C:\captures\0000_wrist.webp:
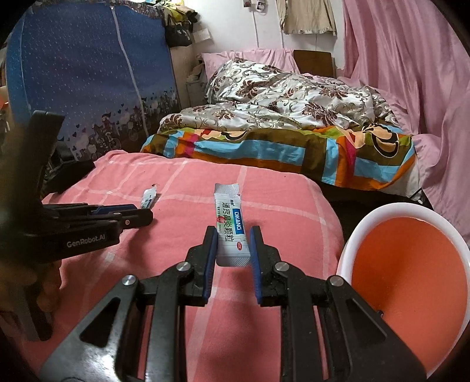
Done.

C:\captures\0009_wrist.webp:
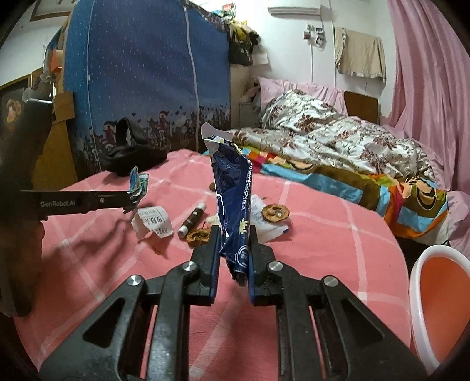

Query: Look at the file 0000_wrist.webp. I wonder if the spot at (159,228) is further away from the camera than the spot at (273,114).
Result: nope
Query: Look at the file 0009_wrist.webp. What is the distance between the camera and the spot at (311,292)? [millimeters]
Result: 61 mm
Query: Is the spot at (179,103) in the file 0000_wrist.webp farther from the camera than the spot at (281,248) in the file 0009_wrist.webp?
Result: yep
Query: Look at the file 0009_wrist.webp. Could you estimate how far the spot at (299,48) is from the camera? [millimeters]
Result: 1854 mm
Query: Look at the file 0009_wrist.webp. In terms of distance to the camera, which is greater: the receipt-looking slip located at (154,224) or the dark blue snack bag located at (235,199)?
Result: the receipt-looking slip
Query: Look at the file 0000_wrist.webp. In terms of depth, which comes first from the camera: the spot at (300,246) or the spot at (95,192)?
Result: the spot at (300,246)
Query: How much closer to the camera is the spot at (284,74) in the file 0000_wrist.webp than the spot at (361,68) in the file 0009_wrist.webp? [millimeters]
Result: 480 mm
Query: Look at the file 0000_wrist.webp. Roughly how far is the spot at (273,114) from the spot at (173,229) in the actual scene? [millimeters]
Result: 677 mm
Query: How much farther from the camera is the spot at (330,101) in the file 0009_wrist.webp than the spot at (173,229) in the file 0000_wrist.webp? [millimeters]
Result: 1729 mm
